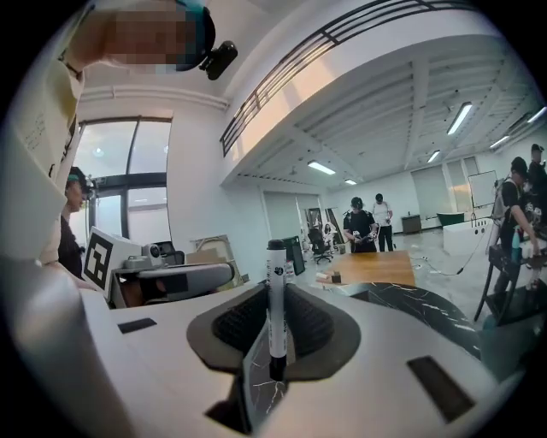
Please determine how far apart the surface at (261, 209) and the surface at (180, 257) are. Use m. Leave out the unit.
Answer: 2.66
What's the distance to the surface at (247, 171) from the camera position in m? Leave out the unit.
Answer: 3.30
For the log: distance between the surface at (348, 110) and the surface at (382, 174) in m? Leave out the unit.
Answer: 4.94
Along the viewing direction, how far away is the surface at (180, 257) in m? Leave out the unit.
Answer: 1.41
Of the surface at (261, 209) and the surface at (218, 182), which lies nearer to the camera?
Answer: surface at (218, 182)
How far from the camera would you say the surface at (382, 174) is in m? Leave out the unit.
Answer: 4.73
